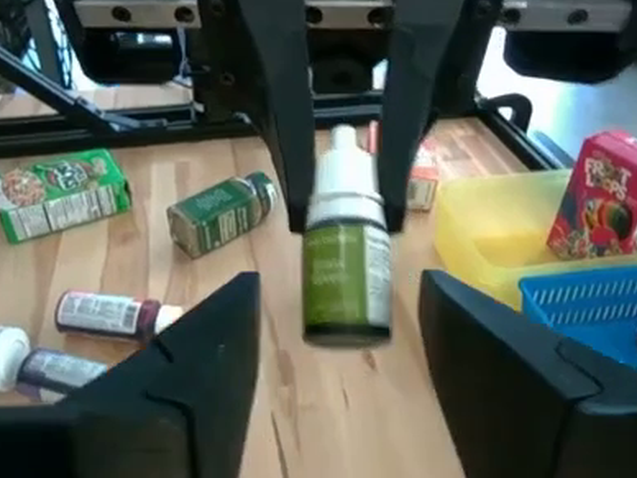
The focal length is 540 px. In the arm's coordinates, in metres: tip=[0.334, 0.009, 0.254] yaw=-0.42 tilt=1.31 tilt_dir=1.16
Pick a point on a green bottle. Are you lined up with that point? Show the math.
Green bottle: pixel (347, 271)
Where the gripper would land if it went straight down: (351, 299)
Gap right in the image: about -0.001 m
Gap up in the image: about -0.004 m
Image right, in the arm's axes = (cos(yaw), sin(yaw)) = (cos(-0.42), sin(-0.42)) = (0.913, -0.408)
Image up, in the arm's axes = (-sin(yaw), cos(yaw)) = (0.408, 0.913)
Move = gap right * image right + gap up * image up = -0.001 * (0.913, -0.408) + (-0.004) * (0.408, 0.913) = (-0.003, -0.003) m
Goal = tip + move = (0.334, 0.009) + (-0.003, -0.003) = (0.331, 0.006) m
Distance to move = sqrt((-0.003)^2 + (-0.003)^2) = 0.004 m
Lined up (within 0.02 m)? 0.004 < 0.02, so yes
